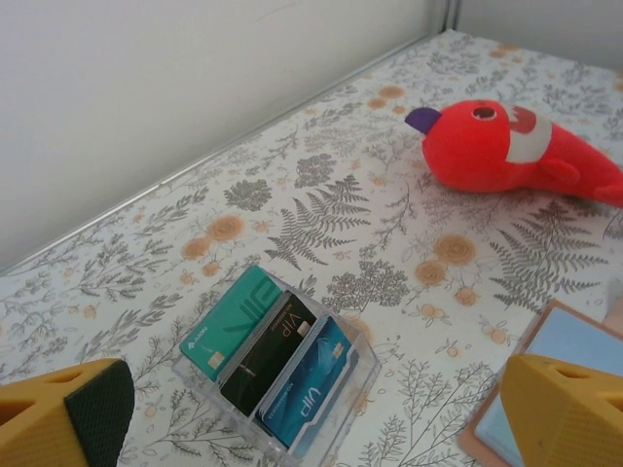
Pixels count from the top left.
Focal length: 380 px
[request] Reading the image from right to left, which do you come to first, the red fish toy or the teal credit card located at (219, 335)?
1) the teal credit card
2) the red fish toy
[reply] 2) the red fish toy
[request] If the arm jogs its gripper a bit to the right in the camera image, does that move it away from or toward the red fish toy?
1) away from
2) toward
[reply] 2) toward
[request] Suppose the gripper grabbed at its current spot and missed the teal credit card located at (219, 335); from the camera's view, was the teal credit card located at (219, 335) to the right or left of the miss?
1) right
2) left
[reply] 2) left
